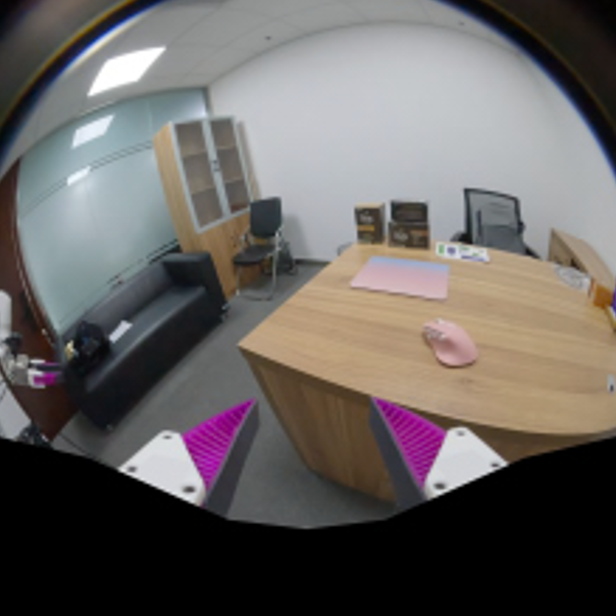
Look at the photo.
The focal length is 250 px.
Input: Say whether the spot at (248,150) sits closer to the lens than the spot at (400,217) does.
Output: no
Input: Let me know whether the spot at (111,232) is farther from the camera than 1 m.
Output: yes
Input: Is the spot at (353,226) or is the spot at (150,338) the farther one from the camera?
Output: the spot at (353,226)
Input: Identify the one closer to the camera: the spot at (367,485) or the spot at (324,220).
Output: the spot at (367,485)
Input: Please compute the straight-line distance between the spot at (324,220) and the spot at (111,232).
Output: 2.17 m
